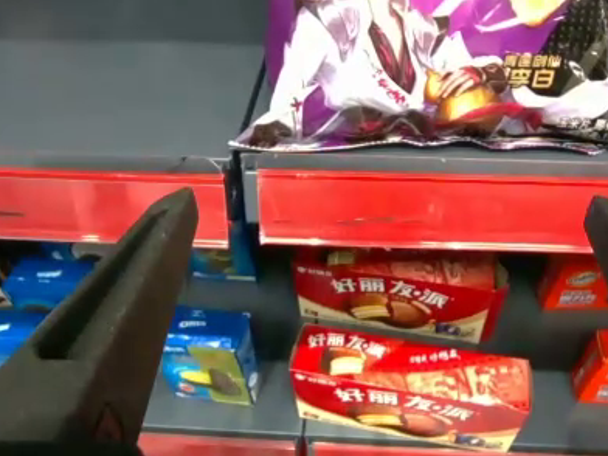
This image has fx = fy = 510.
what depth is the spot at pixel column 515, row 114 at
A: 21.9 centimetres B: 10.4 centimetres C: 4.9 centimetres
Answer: A
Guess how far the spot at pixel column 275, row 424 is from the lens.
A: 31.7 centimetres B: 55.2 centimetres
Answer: B
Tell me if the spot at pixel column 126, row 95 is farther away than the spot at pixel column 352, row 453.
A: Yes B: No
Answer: B
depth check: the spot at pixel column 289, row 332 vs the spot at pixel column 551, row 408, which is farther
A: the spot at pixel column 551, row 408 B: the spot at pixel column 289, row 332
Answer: B
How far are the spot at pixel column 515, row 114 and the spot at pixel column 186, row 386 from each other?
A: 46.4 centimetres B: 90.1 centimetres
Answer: A
